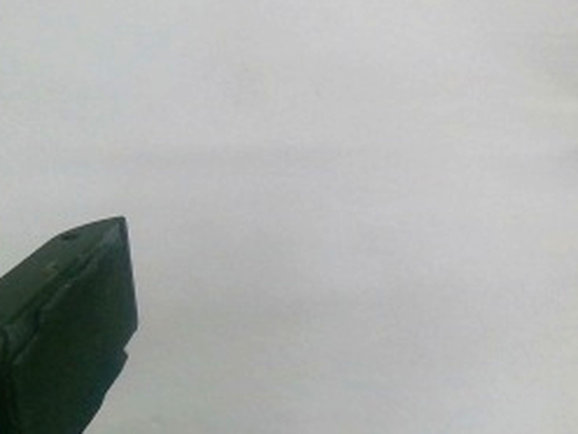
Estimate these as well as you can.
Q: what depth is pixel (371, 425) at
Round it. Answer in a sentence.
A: It's about 0.15 m away.
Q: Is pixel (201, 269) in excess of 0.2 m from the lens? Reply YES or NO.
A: NO
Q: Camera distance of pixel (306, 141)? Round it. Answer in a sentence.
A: It's roughly 0.21 m from the lens.
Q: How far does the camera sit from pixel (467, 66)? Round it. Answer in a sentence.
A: Its depth is about 0.25 m.
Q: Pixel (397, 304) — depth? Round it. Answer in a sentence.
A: It's roughly 0.17 m from the lens.
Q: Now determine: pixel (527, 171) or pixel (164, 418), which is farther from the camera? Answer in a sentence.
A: Pixel (527, 171) is more distant.
